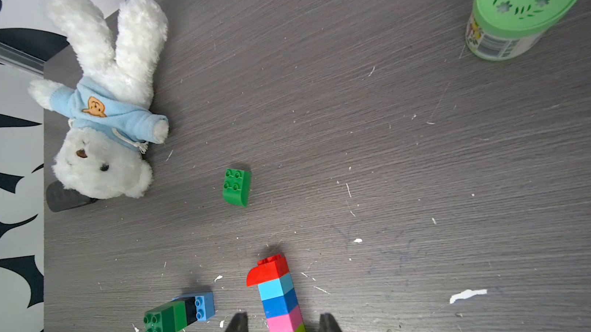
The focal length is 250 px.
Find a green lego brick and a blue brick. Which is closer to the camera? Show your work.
Green lego brick: at (238, 178), depth ≈ 34.4 cm
Blue brick: at (279, 305), depth ≈ 29.1 cm
Comparison: 29.1 < 34.4
Closer to the camera: blue brick
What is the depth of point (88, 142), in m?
0.367
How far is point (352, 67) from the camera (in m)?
0.309
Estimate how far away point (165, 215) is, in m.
0.431
